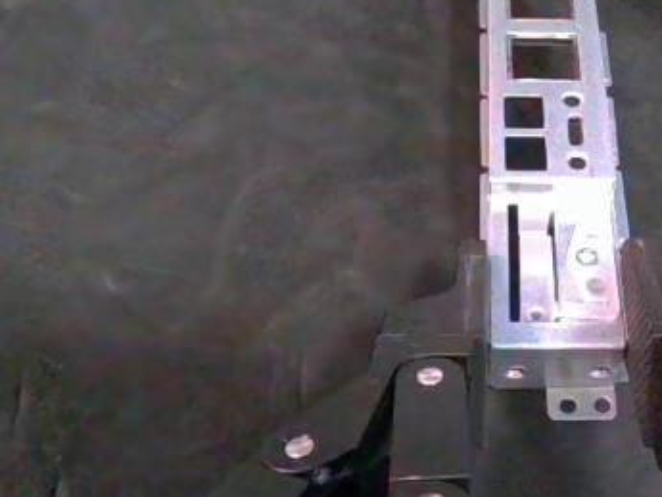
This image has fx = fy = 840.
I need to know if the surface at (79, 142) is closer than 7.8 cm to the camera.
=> No.
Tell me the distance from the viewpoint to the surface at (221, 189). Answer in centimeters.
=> 18 cm.
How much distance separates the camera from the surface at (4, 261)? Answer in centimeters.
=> 16 cm.
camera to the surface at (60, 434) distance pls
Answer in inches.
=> 6 in.
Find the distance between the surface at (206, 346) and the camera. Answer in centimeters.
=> 16 cm.
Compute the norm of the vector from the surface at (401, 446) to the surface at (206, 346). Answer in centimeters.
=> 6 cm.
